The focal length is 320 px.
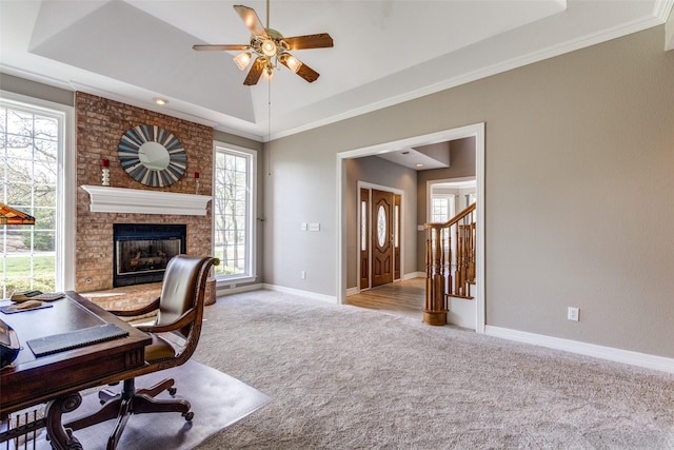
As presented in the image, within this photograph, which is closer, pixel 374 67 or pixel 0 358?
pixel 0 358

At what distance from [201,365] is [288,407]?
3.48ft

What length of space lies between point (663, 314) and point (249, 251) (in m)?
5.52

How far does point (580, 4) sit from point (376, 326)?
11.8 feet

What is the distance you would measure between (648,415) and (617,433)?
0.38 meters

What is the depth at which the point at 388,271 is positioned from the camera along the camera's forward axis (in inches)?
270

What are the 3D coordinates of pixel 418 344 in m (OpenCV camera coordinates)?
(0.84, 1.23, 3.28)

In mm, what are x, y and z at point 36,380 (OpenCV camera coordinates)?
(-1060, 549, 1123)

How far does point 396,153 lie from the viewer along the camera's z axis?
615cm

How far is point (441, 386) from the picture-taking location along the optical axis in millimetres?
2422

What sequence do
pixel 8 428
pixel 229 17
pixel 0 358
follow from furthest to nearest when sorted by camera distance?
pixel 229 17 → pixel 8 428 → pixel 0 358

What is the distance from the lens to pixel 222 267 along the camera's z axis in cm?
569

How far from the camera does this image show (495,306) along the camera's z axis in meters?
3.50

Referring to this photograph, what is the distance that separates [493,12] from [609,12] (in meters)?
0.90

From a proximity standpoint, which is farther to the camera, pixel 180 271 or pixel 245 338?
pixel 245 338

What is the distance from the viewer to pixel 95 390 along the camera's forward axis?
2.36 m

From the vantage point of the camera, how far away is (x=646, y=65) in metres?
2.73

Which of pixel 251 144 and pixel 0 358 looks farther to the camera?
pixel 251 144

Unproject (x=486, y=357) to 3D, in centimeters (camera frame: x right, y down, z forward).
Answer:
(136, 122, 292)

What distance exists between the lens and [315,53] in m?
3.77

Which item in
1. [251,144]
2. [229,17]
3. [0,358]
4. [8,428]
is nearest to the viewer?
[0,358]

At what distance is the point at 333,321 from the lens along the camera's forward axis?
4.04 meters

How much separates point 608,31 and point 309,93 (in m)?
3.18
